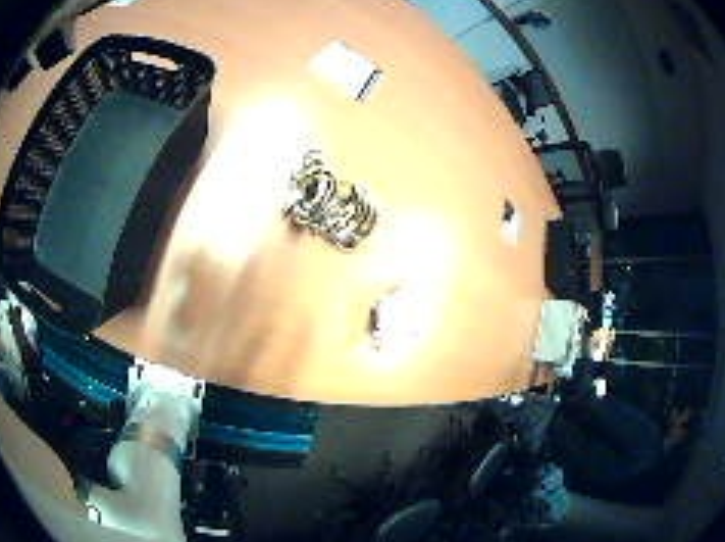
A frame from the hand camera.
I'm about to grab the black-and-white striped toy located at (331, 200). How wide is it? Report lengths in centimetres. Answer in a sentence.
The breadth of the black-and-white striped toy located at (331, 200) is about 15.6 centimetres.
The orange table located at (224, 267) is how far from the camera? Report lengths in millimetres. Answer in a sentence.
From the lens, the orange table located at (224, 267) is about 321 millimetres away.
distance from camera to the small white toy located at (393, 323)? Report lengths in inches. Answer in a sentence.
The estimated depth of the small white toy located at (393, 323) from the camera is 16.3 inches.
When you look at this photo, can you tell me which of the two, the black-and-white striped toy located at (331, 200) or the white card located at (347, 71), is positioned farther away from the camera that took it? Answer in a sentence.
Given the black-and-white striped toy located at (331, 200) and the white card located at (347, 71), the farther one from the lens is the white card.
